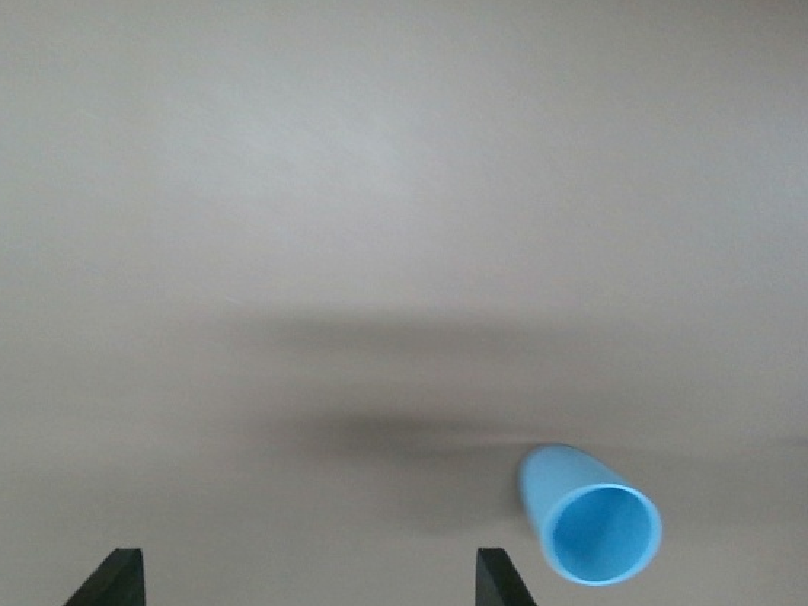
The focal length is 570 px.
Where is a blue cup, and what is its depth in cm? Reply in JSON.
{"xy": [593, 509], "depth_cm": 44.6}
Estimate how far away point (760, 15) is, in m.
0.401
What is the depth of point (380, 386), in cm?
47.3
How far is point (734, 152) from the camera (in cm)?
42.4
